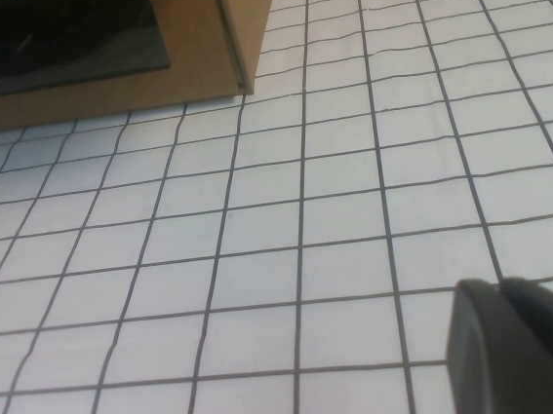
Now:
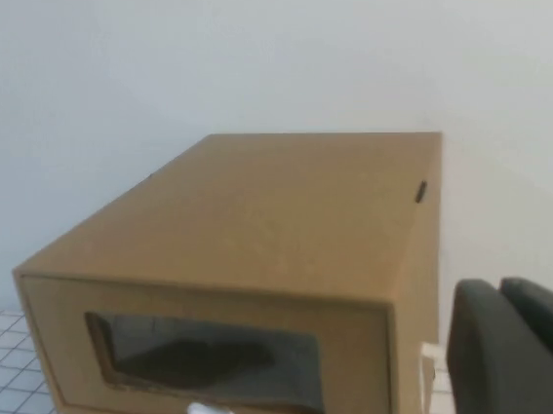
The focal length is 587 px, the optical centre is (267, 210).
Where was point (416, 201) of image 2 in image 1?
out of view
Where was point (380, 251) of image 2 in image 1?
out of view
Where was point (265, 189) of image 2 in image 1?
out of view
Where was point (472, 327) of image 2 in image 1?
on the gripper
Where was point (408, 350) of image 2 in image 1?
out of view
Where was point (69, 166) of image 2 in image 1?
out of view
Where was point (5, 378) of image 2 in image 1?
out of view
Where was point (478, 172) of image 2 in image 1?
out of view
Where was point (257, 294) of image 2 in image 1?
out of view
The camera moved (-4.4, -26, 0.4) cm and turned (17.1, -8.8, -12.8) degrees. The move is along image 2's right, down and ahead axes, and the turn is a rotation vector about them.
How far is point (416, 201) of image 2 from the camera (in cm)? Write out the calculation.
In image 1: out of view, so can't triangulate
Depth ~ 48.4 cm
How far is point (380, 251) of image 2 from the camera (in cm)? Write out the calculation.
In image 1: out of view, so can't triangulate
Depth ~ 40.9 cm
